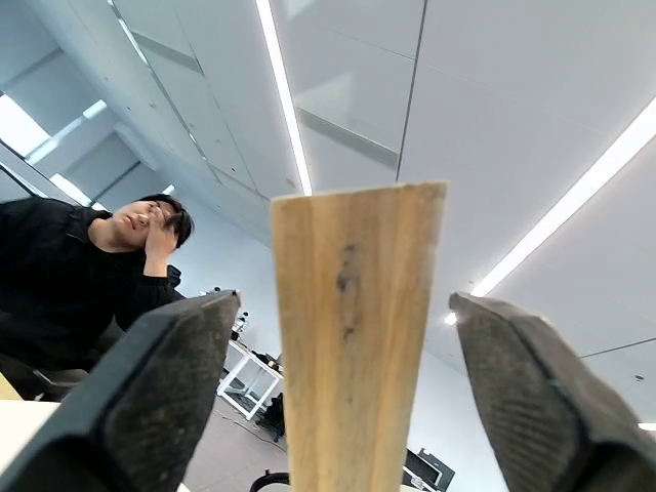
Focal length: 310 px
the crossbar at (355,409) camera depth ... 9 cm
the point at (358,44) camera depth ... 169 cm
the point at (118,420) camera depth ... 5 cm
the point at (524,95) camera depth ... 142 cm
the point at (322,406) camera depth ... 9 cm
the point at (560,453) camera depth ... 5 cm
